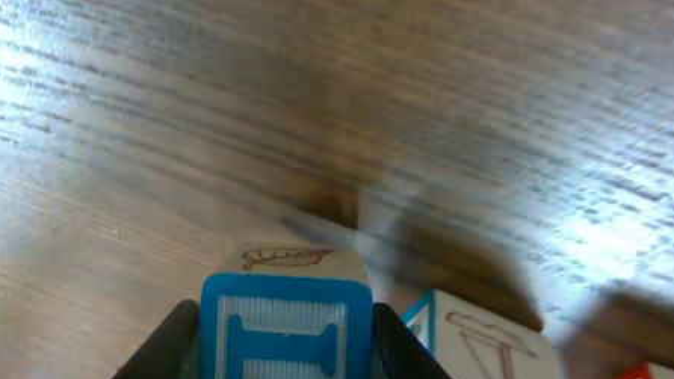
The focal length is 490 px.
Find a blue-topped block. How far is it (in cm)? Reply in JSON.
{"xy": [287, 314], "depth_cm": 8.3}
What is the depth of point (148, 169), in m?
0.12
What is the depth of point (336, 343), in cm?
8.2
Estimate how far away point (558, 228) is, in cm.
9.9
